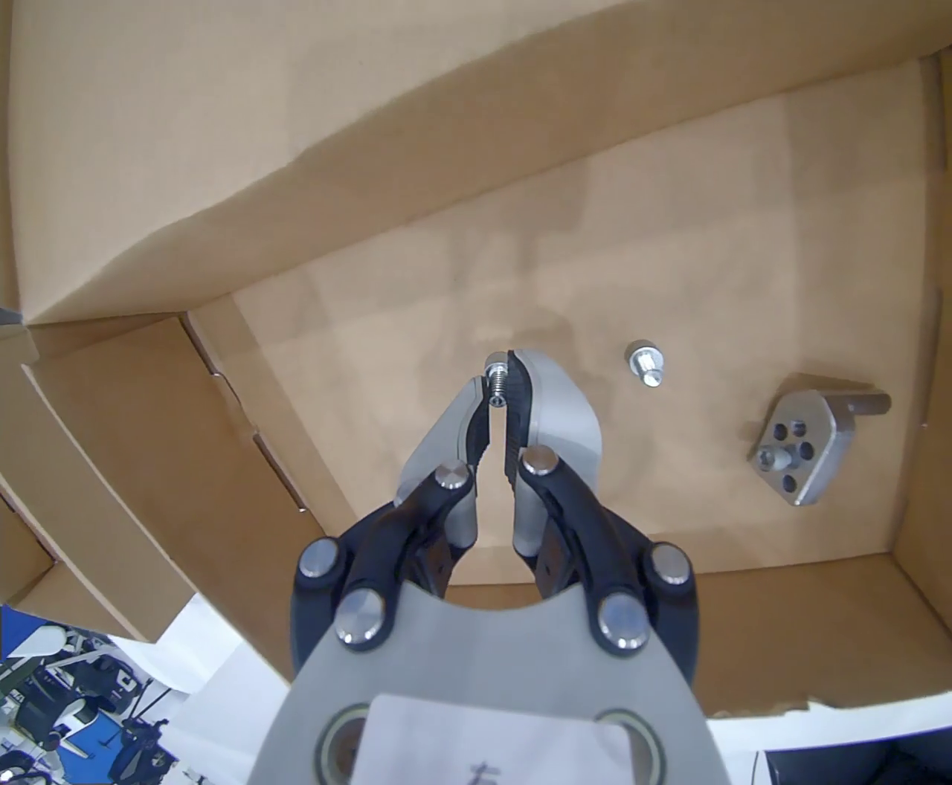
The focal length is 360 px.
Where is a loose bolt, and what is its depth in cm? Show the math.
Position in the image: (647, 363)
Edges: (630, 344), (662, 378)
Size in pixels = √((662 - 630)² + (378 - 344)²) = 47 px
Actual size ≈ 1.8 cm
Distance = focal length × actual size / size in pixels = 360 × 1.8 / 47 = 13.8 cm
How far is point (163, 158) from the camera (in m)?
0.079
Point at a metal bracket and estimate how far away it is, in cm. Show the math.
Position in the image: (805, 438)
Edges: (768, 486), (843, 391)
Size in pixels = √((843 - 768)² + (486 - 391)²) = 121 px
Actual size ≈ 4.5 cm
Distance = focal length × actual size / size in pixels = 360 × 4.5 / 121 = 13.4 cm
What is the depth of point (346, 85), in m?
0.064
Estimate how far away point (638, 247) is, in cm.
12.4
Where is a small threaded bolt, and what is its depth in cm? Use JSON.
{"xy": [497, 384], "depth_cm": 12.3}
